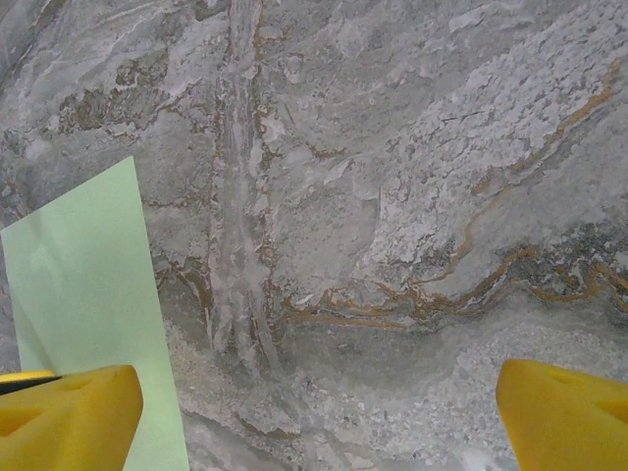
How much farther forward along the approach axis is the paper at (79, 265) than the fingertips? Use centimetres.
Approximately 16.5 centimetres.
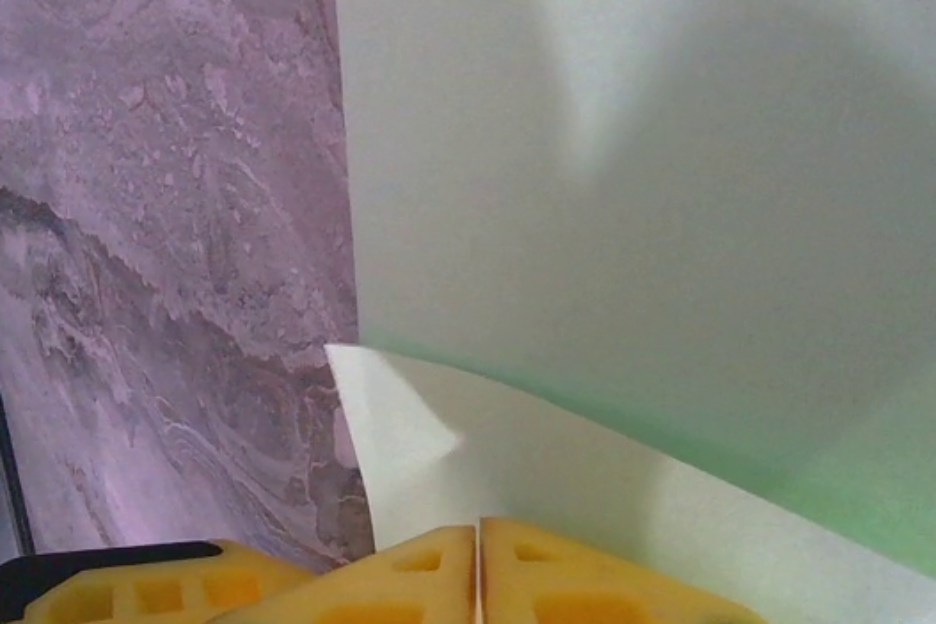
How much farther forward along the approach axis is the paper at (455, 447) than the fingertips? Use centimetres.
Approximately 1.7 centimetres.
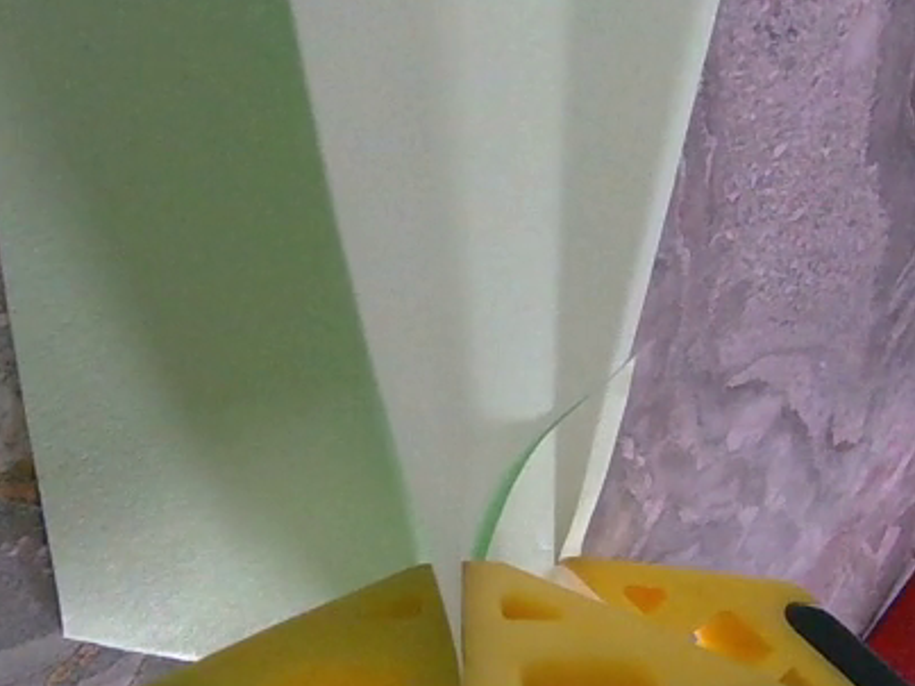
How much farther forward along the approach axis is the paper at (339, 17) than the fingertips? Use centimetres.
Approximately 1.7 centimetres.
